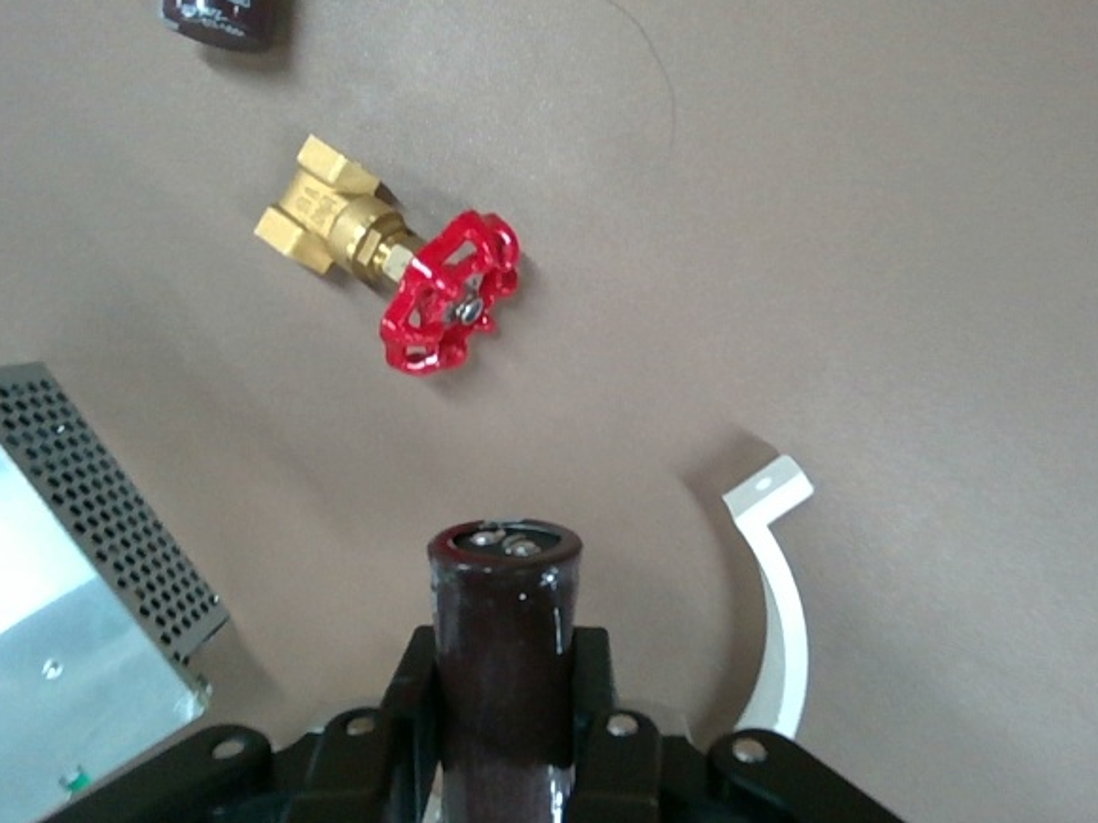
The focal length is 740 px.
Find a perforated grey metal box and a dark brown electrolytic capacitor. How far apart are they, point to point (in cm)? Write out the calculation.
Perforated grey metal box: at (55, 560), depth: about 21.4 cm
Dark brown electrolytic capacitor: at (504, 591), depth: about 12.8 cm
Gap across the image: about 13.9 cm
Depth gap = 21.4 - 12.8 = 8.6 cm
Total distance = sqrt(gap across the image^2 + depth gap^2) = sqrt(13.9^2 + 8.6^2) = 16.3 cm
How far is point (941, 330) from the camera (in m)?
0.235
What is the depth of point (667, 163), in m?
0.229
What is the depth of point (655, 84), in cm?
22.5
